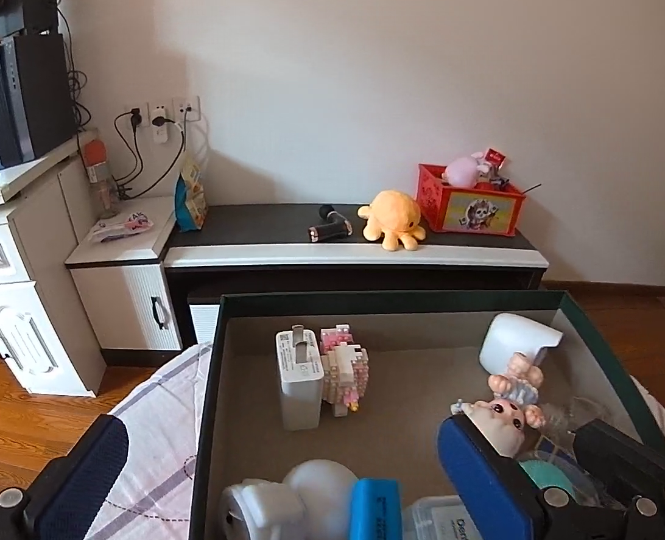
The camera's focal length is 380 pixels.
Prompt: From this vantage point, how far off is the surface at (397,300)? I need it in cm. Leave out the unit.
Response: 26.2

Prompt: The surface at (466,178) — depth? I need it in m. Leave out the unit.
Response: 1.144

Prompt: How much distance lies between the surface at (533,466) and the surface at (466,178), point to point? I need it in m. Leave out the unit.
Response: 1.102

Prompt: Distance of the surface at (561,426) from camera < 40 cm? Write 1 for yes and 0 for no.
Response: 1

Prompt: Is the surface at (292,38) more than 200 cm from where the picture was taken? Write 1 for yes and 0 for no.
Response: 0

